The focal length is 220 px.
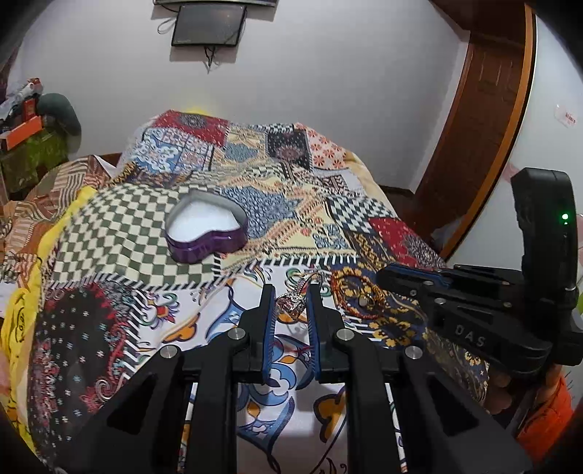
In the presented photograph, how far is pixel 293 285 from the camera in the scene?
209mm

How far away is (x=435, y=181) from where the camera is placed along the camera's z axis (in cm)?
174.2

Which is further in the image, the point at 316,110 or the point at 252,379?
the point at 316,110

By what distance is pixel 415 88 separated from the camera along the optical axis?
1365mm

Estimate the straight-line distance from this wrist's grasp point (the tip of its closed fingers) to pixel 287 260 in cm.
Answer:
10.2

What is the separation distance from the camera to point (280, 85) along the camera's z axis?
1.204 metres

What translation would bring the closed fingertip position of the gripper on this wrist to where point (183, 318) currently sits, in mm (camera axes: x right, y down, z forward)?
(-94, 38, 38)

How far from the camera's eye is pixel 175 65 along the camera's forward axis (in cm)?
91.4

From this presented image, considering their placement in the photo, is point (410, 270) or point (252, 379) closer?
point (252, 379)

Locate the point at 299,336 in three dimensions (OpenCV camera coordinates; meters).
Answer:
(0.006, 0.078, 0.159)

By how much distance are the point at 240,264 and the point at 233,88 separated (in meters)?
1.347

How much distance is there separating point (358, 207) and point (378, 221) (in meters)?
0.046

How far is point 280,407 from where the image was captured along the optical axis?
4.12 inches

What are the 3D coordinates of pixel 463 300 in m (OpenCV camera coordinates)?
(0.102, 0.039, 0.101)

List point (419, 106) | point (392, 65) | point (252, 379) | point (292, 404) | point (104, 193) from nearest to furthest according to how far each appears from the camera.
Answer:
point (252, 379)
point (292, 404)
point (104, 193)
point (392, 65)
point (419, 106)

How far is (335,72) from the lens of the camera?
3.968ft

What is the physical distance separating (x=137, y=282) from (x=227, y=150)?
0.526 metres

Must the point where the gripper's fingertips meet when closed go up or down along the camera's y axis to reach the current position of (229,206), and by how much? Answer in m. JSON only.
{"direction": "up", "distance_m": 0.071}

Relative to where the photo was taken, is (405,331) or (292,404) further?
(405,331)

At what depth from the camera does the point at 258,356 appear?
7.0 cm

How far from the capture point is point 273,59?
42.27 inches

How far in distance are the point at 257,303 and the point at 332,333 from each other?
0.108 meters

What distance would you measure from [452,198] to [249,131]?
1.740m

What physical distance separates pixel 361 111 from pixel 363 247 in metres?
1.539

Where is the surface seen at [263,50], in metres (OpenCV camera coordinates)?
(-0.175, -1.120, 1.012)

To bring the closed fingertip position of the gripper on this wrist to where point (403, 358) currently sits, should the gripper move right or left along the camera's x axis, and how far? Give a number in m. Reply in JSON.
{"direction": "right", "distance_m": 0.039}

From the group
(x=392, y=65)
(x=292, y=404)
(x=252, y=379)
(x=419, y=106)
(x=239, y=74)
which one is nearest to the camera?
(x=252, y=379)
